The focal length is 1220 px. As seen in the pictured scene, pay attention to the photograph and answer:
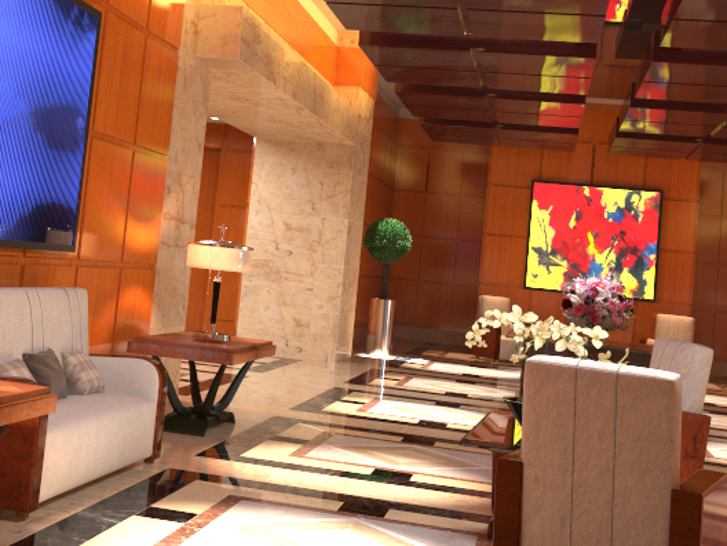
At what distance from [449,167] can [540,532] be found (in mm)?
17837

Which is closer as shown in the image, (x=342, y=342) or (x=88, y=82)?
(x=88, y=82)

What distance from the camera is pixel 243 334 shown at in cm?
1569

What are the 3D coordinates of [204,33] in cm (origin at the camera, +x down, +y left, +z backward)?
(-188, 125, -947)

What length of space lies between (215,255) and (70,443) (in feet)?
9.21

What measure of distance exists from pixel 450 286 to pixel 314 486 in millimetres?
15489

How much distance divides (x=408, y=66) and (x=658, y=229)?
8290 millimetres

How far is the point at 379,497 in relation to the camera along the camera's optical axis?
6778 mm

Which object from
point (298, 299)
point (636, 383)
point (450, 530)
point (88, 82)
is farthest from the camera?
point (298, 299)

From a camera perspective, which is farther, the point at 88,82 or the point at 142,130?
the point at 142,130

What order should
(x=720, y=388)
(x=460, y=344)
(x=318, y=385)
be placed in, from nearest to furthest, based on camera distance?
(x=318, y=385) → (x=720, y=388) → (x=460, y=344)

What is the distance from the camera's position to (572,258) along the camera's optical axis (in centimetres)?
1971

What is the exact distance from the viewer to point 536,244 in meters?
19.8

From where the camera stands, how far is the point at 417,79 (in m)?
13.1

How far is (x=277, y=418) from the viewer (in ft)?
31.2

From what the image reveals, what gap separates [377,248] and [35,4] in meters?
11.6

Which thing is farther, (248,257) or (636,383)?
(248,257)

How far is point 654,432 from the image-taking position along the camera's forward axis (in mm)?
4419

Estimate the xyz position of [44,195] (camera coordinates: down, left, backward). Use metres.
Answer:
(-0.42, 1.76, -6.63)

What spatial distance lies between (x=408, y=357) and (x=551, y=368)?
43.4ft

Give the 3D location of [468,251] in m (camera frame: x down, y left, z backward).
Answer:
(-0.40, -1.87, -22.18)

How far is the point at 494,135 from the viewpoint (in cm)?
1777

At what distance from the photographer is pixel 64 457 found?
5493 millimetres
